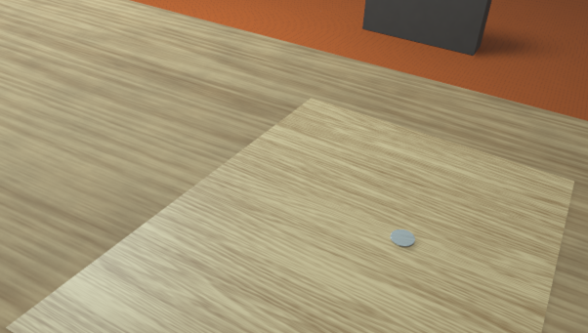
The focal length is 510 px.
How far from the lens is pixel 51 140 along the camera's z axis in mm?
559

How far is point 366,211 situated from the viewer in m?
0.474

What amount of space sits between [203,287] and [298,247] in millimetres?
86

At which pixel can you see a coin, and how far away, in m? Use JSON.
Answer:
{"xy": [402, 238], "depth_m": 0.441}

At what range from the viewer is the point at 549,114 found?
650mm

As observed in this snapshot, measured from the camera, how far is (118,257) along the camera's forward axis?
0.420 meters

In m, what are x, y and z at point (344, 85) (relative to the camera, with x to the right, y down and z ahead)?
(0.070, -0.112, 0.697)

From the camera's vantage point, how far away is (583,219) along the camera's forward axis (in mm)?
473

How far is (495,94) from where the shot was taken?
6.994ft

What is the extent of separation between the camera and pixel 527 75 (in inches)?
90.96

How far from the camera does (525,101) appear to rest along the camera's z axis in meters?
2.089

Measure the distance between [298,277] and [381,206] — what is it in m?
0.122

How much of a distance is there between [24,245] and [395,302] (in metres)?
0.301

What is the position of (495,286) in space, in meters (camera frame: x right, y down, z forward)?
(0.165, 0.098, 0.400)

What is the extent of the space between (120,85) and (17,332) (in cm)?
37.9
